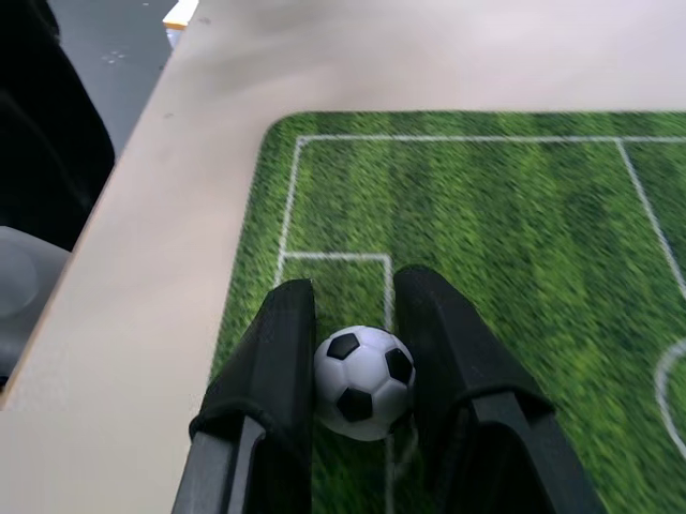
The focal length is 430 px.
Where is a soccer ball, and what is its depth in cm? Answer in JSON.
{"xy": [363, 381], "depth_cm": 7.5}
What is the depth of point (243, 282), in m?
0.118
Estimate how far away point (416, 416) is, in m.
0.079
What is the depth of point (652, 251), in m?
0.117
